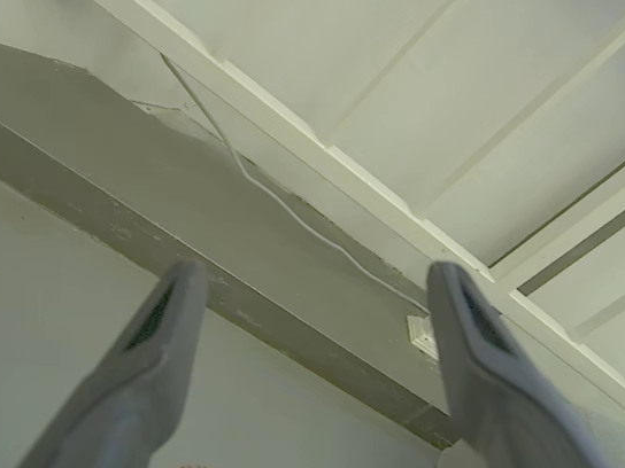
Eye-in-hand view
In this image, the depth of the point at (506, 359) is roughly 8 centimeters.
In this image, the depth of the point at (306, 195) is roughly 111 centimeters.
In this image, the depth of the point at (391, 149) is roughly 106 centimeters.
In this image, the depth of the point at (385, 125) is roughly 103 centimeters.
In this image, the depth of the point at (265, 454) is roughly 71 centimeters.
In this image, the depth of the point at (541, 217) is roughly 115 centimeters.
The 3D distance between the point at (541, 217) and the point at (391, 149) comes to 35 centimeters.
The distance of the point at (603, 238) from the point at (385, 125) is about 48 centimeters.
